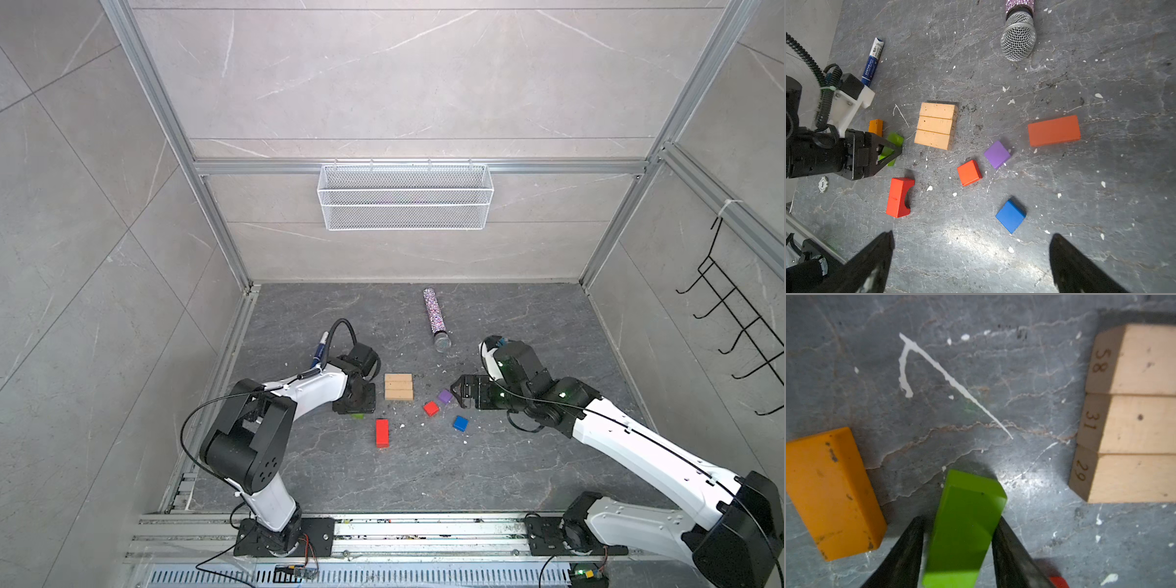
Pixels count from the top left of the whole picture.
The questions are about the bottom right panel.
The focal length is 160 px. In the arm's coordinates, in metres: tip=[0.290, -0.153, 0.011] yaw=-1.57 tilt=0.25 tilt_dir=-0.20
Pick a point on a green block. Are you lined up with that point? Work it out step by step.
Green block: at (973, 498)
Going straight down, the gripper lands at: (955, 528)
Offset right in the picture ≈ 0.007 m
Offset up in the picture ≈ 0.027 m
Picture right, in the arm's axes = (cos(yaw), sin(yaw)) = (cos(-1.57), sin(-1.57)) = (0.001, -1.000)
Picture up, in the arm's axes = (-sin(yaw), cos(yaw)) = (1.000, 0.001)
Move = offset right × picture right + offset up × picture up = 0.007 × (0.001, -1.000) + 0.027 × (1.000, 0.001) = (0.027, -0.007) m
Target = tip + move = (0.290, -0.153) + (0.027, -0.007) = (0.317, -0.160) m
Distance to move = √(0.027² + (-0.007)²) = 0.028 m
Lined up (within 0.02 m)? 0.028 ≥ 0.02, so no
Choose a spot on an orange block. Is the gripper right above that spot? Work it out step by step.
Orange block: at (824, 493)
Going straight down, the gripper lands at: (955, 528)
Offset right in the picture ≈ -0.059 m
Offset up in the picture ≈ 0.031 m
Picture right, in the arm's axes = (cos(yaw), sin(yaw)) = (cos(-1.57), sin(-1.57)) = (0.001, -1.000)
Picture up, in the arm's axes = (-sin(yaw), cos(yaw)) = (1.000, 0.001)
Move = offset right × picture right + offset up × picture up = -0.059 × (0.001, -1.000) + 0.031 × (1.000, 0.001) = (0.031, 0.059) m
Target = tip + move = (0.290, -0.153) + (0.031, 0.059) = (0.321, -0.094) m
Distance to move = √(0.031² + 0.059²) = 0.067 m
Lined up (within 0.02 m)? 0.067 ≥ 0.02, so no
